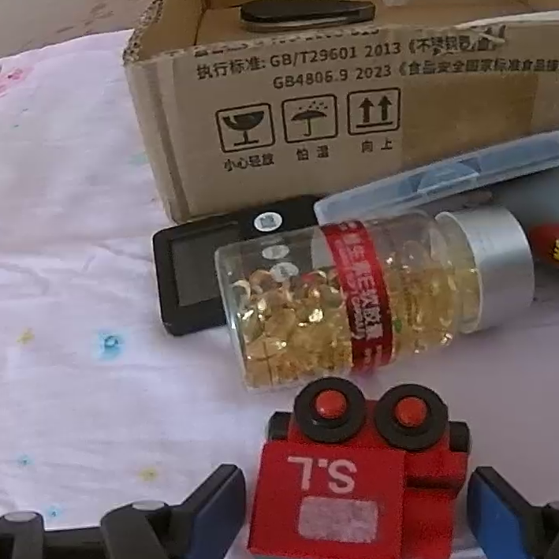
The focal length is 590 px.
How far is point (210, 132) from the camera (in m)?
0.200
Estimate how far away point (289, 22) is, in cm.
32.7
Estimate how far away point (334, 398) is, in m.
0.143
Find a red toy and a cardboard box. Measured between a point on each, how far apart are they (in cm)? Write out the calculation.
Red toy: pixel (355, 490), depth ≈ 13.0 cm
Cardboard box: pixel (246, 120), depth ≈ 19.9 cm
Offset across the image ≈ 11.9 cm
Depth offset = 19.9 - 13.0 = 6.9 cm
Distance = √(offset across the image² + depth offset²) = √(11.9² + 6.9²) = 13.8 cm
